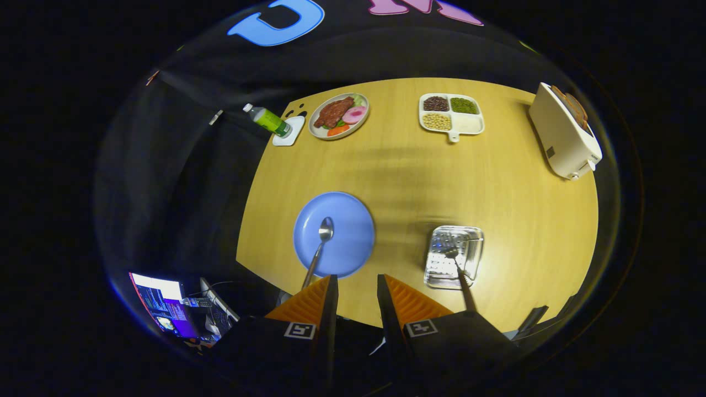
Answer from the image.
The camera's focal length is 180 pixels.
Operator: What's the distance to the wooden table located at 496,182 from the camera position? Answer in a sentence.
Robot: That's 27.9 cm.
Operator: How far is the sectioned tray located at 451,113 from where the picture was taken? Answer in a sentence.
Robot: That's 33.3 cm.
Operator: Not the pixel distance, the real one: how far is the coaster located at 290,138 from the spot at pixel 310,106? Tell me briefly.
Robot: Looks like 19.3 cm.
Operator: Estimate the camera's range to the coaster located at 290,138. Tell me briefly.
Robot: About 55.3 cm from the camera.
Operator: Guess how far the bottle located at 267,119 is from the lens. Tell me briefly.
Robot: Somewhere near 47.1 cm.
